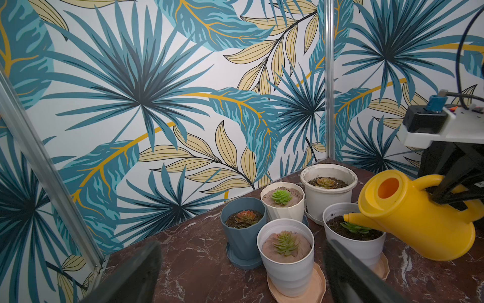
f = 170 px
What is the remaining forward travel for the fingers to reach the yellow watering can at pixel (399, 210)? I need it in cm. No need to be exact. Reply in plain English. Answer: Depth-wise, along the approach, the yellow watering can at pixel (399, 210) lies in front of the fingers by 14 centimetres.
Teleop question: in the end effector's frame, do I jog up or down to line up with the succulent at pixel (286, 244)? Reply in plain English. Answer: In the gripper frame, the vertical direction toward the succulent at pixel (286, 244) is down.
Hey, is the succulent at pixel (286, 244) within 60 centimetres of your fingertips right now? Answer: Yes.
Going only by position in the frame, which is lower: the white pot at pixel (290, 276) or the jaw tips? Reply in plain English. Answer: In the frame, the white pot at pixel (290, 276) appears lower than the jaw tips.
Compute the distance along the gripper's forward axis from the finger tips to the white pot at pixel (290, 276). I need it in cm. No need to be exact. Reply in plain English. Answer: Ignoring sideways offset, the white pot at pixel (290, 276) is ahead of the fingertips along the gripper's axis by 14 centimetres.
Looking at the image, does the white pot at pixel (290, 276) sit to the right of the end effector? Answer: Yes.
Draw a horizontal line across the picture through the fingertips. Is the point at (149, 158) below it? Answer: No.
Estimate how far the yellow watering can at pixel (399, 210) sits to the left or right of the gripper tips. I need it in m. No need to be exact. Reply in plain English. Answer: Lining my fingers up with the yellow watering can at pixel (399, 210) takes a sideways move of 0.25 metres to the right.
